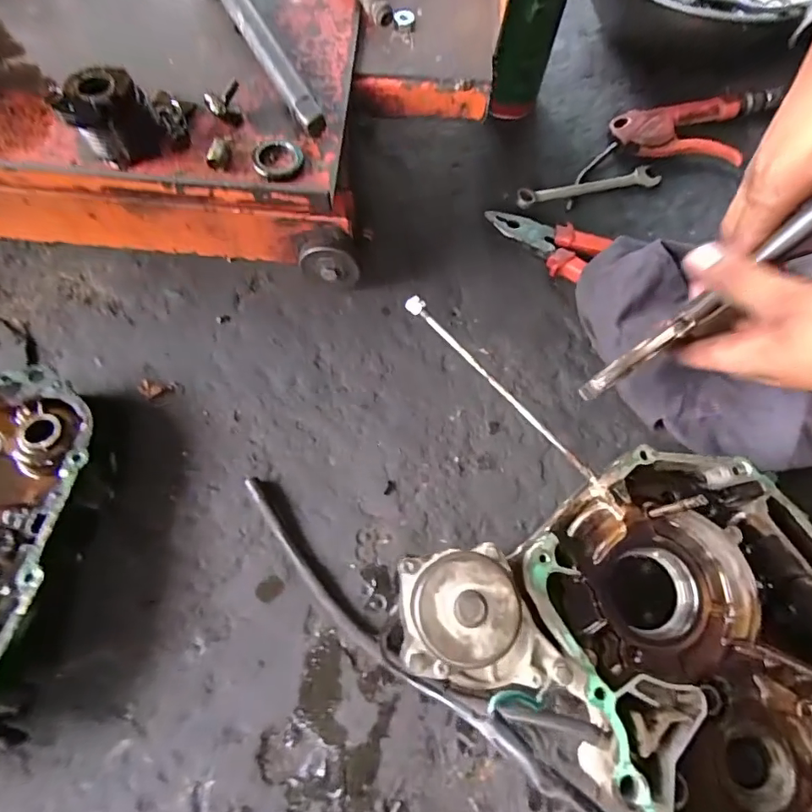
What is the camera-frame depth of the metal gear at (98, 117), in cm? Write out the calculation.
Edges: (76, 72), (147, 160)
Physical size parallel to the image plane ≈ 5.8 cm
Size in pixels = √((147 − 76)² + (160 − 72)²) = 113 px
Focal length ≈ 500 px
Depth = focal length × physical size ÷ size in pixels = 500 × 5.8 ÷ 113 = 25.7 cm
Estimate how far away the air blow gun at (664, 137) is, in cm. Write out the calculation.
Edges: (575, 183), (785, 87)
Physical size parallel to the image plane ≈ 23.4 cm
Size in pixels = √((785 − 575)² + (183 − 87)²) = 231 px
Depth = focal length × physical size ÷ size in pixels = 500 × 23.4 ÷ 231 = 50.6 cm
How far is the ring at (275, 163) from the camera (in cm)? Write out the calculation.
Edges: (252, 160), (305, 160)
Physical size parallel to the image plane ≈ 2.9 cm
Size in pixels = 305 − 252 = 53 px
Depth = focal length × physical size ÷ size in pixels = 500 × 2.9 ÷ 53 = 27.4 cm
